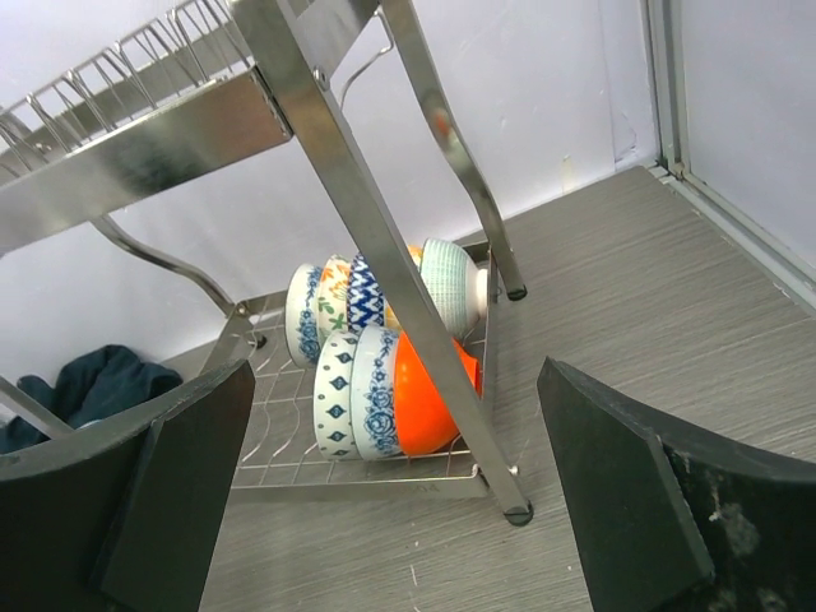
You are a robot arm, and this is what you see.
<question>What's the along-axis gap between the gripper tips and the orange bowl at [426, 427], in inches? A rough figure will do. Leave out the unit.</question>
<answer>4</answer>
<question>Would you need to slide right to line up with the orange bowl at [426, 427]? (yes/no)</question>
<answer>yes</answer>
